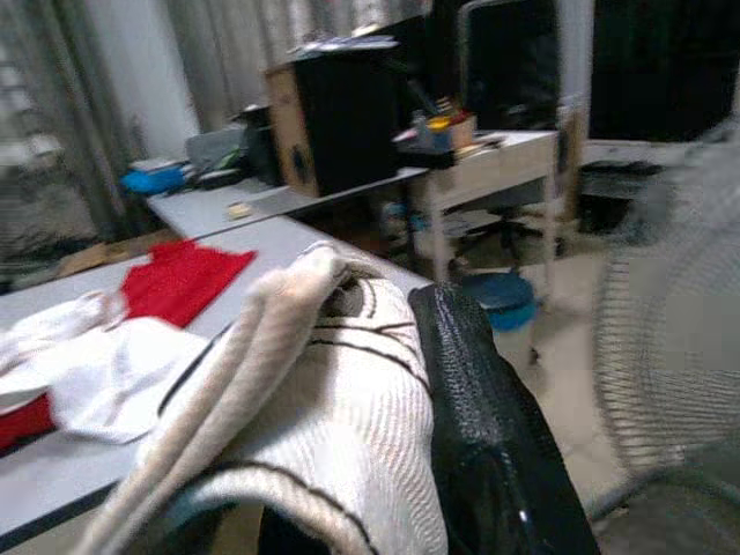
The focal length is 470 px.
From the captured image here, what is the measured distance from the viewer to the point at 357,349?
0.215ft

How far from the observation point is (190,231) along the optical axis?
1.095 m

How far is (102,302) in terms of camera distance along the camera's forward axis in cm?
59.5

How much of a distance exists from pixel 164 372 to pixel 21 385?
12.4 cm

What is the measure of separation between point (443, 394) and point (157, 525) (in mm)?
43

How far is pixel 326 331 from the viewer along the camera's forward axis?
0.222ft

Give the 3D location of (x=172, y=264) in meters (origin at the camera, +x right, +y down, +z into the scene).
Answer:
(-0.358, -0.014, 0.846)

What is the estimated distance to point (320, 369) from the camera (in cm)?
6.3

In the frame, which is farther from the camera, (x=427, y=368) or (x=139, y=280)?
(x=139, y=280)

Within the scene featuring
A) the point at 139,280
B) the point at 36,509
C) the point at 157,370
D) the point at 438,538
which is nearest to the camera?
the point at 438,538

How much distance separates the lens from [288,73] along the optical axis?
1.105 metres

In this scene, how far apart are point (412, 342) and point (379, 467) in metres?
0.020

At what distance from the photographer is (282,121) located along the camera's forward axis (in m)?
1.238

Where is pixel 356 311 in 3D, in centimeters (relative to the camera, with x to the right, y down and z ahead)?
(-0.2, 0.6, 7.1)

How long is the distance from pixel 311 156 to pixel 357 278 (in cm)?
112.6

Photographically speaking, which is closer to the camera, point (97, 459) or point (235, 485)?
point (235, 485)

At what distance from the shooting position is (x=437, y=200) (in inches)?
53.24

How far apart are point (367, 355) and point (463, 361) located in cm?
1.5

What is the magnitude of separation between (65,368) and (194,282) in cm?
28.4

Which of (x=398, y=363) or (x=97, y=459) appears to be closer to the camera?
(x=398, y=363)

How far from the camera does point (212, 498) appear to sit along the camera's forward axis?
0.201 ft

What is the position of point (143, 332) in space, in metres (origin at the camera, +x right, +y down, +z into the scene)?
(-0.259, 0.069, 0.534)

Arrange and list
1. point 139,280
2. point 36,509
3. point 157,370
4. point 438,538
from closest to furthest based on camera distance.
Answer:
point 438,538, point 36,509, point 157,370, point 139,280
